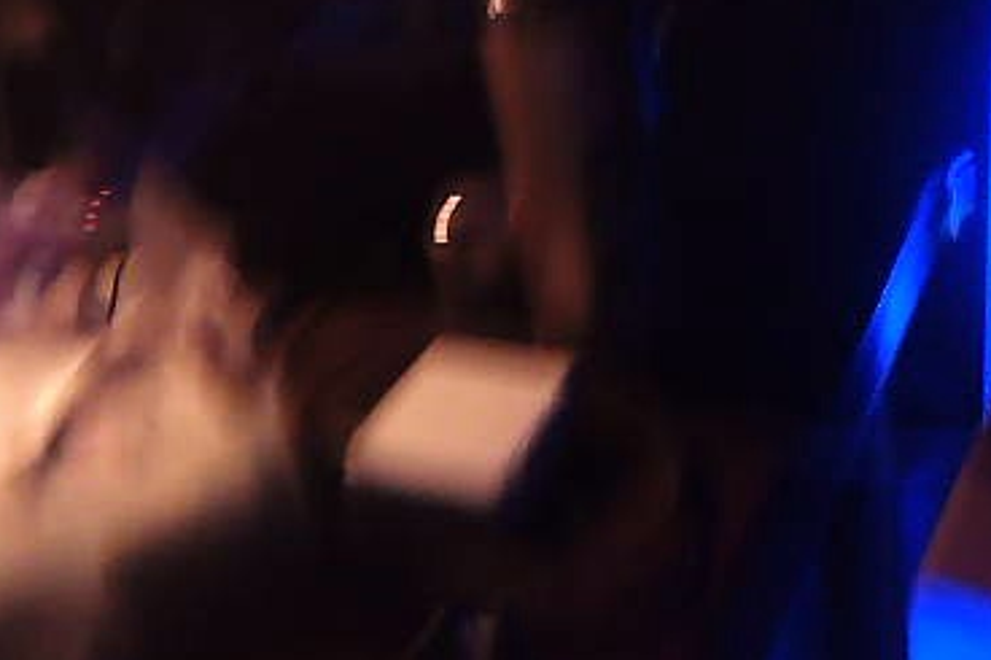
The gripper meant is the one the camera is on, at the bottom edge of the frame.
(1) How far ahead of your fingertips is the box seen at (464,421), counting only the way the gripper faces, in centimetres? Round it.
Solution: Approx. 33 cm.
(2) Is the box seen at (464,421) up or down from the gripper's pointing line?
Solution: It's down in the gripper's frame.
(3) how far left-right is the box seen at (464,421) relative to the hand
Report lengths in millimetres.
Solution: My estimate is 52 mm left.
